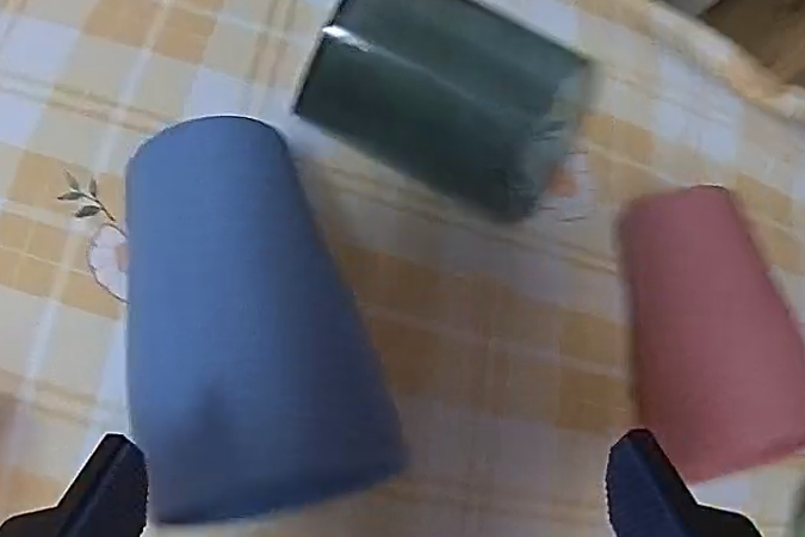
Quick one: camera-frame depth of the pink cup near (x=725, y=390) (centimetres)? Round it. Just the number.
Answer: 23
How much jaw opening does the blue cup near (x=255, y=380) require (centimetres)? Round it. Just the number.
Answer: 6
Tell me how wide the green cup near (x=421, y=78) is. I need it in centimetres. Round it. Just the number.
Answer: 9
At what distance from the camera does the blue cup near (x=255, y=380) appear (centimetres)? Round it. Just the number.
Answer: 17
